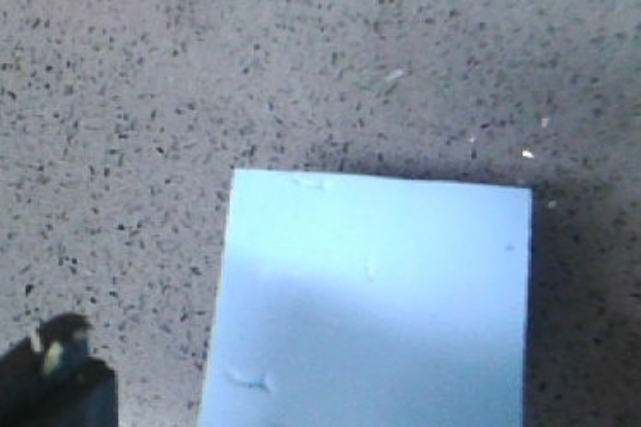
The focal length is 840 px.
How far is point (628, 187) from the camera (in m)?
0.225
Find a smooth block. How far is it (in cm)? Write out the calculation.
Pixel: (367, 340)
Edge pixels: (217, 314), (524, 350)
Size in the image = √((524 − 217)² + (350 − 314)²) = 309 px
True size ≈ 6.0 cm
Distance from the camera = focal length × true size ÷ size in the image = 840 × 6.0 ÷ 309 = 16.3 cm
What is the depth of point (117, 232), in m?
0.235
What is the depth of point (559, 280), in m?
0.222
